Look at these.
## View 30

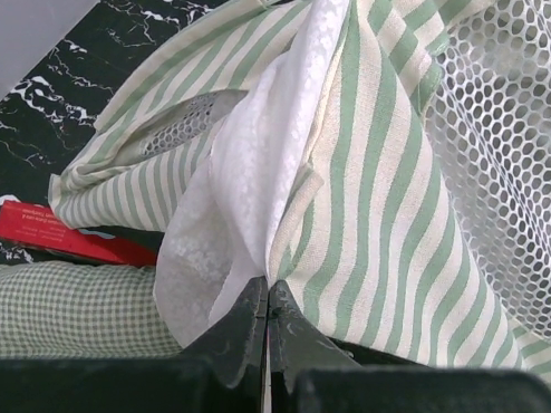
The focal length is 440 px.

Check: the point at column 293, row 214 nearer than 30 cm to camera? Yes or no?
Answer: yes
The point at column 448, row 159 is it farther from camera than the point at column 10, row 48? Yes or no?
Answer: no
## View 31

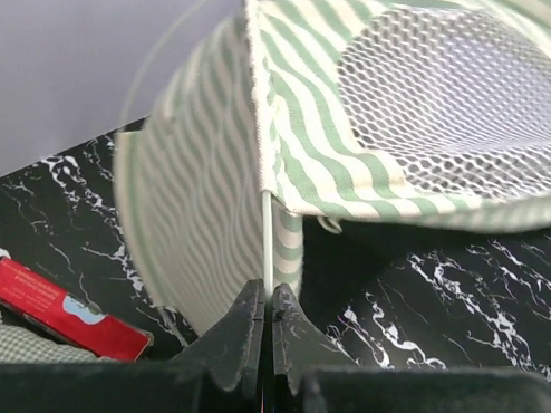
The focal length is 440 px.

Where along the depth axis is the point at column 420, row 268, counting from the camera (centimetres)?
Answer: I'd say 65.6 cm.
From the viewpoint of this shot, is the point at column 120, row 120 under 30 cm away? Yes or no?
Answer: no
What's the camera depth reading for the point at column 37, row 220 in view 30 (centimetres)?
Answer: 43.3 cm or so.
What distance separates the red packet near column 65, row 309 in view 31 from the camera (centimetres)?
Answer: I'd say 45.2 cm.
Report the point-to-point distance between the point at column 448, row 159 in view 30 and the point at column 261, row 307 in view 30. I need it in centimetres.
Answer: Looks like 12.9 cm.
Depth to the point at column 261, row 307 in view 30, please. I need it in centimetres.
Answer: 11.2 cm from the camera.
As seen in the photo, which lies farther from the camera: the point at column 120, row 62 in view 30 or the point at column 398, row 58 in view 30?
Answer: I think the point at column 120, row 62 in view 30.
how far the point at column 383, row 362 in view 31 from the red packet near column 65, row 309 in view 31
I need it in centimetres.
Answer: It comes to 38.6 cm.
